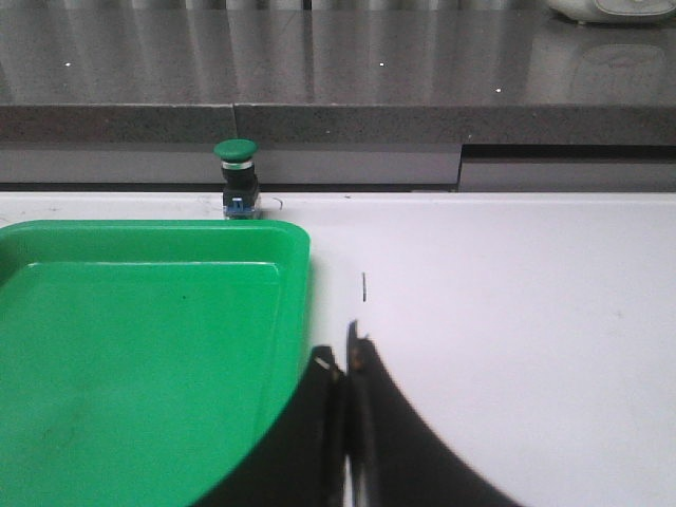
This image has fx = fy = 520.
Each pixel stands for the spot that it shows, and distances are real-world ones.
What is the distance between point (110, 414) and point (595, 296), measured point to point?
The distance is about 34.1 cm.

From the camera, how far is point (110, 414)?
I'd estimate 30.0 cm.

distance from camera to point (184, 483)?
Roughly 26.4 cm from the viewpoint.

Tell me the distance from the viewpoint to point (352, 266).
42.9 cm from the camera.

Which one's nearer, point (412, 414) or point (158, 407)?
It looks like point (412, 414) is nearer.

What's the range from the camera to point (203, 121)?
Roughly 50.5 cm from the viewpoint.

